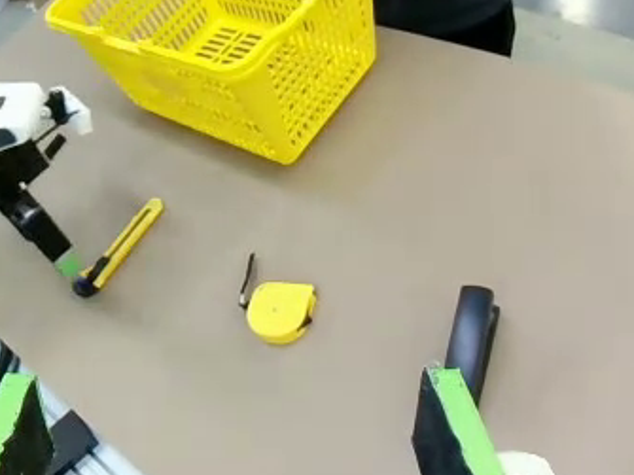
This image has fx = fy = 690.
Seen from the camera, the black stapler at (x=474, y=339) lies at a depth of 0.546 metres.
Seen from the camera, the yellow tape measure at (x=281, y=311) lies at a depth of 0.643 metres.
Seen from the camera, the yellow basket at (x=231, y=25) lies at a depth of 0.936 metres.
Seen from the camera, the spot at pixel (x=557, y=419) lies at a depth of 0.540 metres.
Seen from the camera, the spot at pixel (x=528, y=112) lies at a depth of 0.718 metres.
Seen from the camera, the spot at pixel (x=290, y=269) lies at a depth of 0.694 metres.
